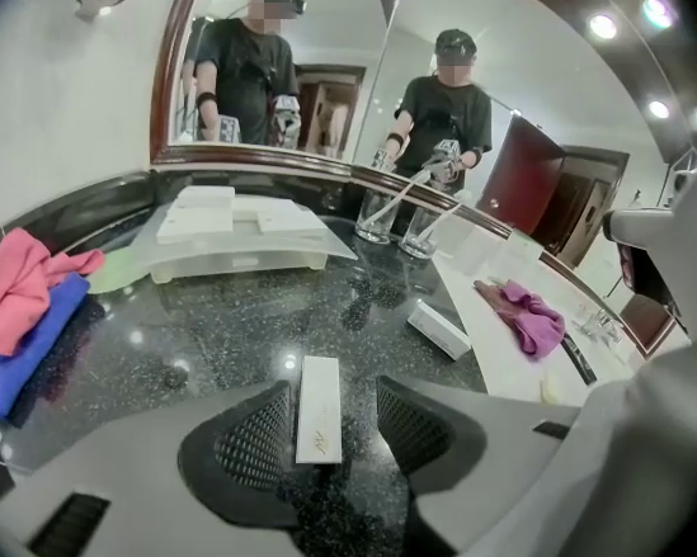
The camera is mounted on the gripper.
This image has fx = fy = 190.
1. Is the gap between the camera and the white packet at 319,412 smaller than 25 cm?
yes
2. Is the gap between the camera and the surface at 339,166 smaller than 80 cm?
yes
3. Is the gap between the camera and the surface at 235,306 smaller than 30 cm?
yes
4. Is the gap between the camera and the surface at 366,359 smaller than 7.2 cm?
no
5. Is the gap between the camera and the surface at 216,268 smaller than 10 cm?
no
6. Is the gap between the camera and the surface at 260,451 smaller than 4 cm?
no
